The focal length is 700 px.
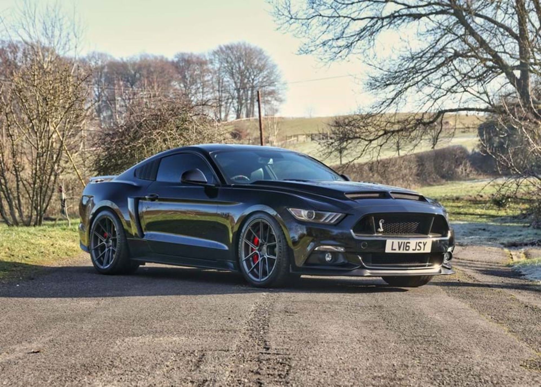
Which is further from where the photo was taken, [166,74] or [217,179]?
[166,74]

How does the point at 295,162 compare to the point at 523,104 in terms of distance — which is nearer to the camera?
the point at 295,162

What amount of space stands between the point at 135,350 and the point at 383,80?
2234 cm

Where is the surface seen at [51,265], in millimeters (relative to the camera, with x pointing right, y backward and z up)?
(-3166, -10180, -1037)

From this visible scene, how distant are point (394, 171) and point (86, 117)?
27648mm

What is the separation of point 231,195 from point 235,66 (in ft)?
235

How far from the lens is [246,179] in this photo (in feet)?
25.1

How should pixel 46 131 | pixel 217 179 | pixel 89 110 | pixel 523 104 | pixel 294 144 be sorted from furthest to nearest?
pixel 294 144 → pixel 523 104 → pixel 89 110 → pixel 46 131 → pixel 217 179

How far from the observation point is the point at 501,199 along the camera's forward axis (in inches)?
1026

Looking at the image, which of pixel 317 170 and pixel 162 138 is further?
pixel 162 138

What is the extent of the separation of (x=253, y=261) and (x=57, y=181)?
12295mm

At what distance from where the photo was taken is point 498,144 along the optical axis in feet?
143

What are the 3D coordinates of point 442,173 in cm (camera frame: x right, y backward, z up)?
(1261, -5150, 147)

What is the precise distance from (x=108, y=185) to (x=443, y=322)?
521 cm

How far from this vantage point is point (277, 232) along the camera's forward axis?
266 inches

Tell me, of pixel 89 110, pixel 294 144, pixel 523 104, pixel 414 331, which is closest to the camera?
pixel 414 331

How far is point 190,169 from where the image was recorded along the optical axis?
813 cm

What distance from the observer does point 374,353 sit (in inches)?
162

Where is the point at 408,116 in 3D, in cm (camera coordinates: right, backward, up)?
(530, -2700, 295)

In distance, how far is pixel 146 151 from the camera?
21.1 metres

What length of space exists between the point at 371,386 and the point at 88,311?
2956 mm

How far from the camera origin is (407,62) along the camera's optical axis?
82.2 ft

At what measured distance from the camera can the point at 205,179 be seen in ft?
25.2
